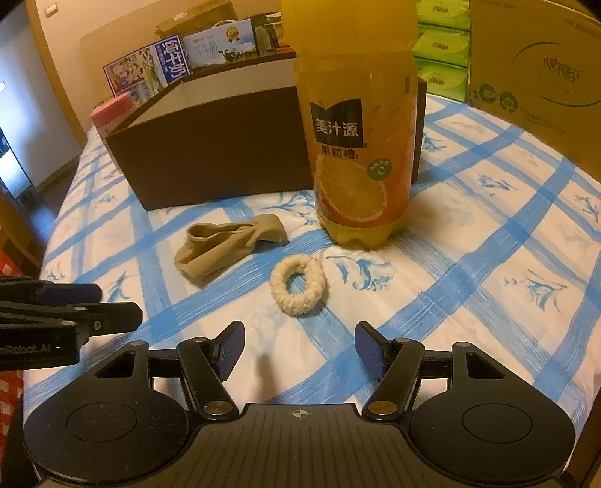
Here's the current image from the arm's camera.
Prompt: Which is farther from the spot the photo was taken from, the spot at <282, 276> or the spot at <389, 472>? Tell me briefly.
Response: The spot at <282, 276>, I'd say.

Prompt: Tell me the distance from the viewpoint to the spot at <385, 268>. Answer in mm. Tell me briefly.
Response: 223 mm.

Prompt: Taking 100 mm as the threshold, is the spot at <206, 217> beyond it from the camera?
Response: Yes

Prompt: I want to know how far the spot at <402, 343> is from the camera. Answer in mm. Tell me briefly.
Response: 92 mm, roughly.

